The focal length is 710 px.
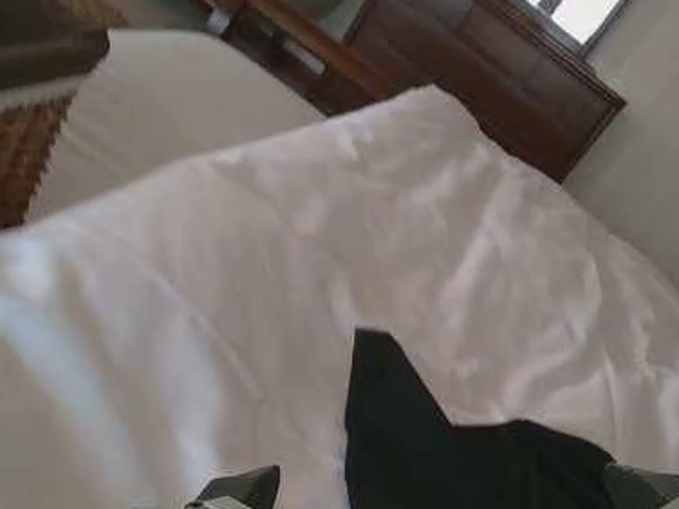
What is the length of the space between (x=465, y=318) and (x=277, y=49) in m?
2.91

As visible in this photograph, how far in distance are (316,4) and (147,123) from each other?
2258 millimetres

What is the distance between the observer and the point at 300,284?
520 mm

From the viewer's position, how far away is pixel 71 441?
0.957 feet

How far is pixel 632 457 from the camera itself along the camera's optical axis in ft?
2.11

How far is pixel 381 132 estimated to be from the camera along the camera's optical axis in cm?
102.2

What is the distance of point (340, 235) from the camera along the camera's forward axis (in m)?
0.65

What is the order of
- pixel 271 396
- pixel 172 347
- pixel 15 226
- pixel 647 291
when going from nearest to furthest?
1. pixel 172 347
2. pixel 271 396
3. pixel 15 226
4. pixel 647 291

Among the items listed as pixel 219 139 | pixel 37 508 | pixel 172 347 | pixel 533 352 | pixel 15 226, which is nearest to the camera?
pixel 37 508

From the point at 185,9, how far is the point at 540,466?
3194 mm

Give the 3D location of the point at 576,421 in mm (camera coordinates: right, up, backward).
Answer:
(224, -157, -643)

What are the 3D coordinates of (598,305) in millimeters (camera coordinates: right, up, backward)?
(368, -72, -979)

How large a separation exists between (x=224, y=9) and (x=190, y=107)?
609 mm

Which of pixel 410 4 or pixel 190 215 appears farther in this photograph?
pixel 410 4

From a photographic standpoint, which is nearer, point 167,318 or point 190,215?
point 167,318

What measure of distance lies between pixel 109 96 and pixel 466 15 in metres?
2.22

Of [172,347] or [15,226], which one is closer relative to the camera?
[172,347]

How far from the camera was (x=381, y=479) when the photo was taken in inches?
16.31

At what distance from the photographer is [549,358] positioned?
0.74 m

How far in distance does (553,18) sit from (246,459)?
335.1cm

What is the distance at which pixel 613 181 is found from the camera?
344.2 cm

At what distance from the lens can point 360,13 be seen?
10.156 ft

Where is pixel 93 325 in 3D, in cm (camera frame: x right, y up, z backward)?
(-11.6, -3.4, -34.7)
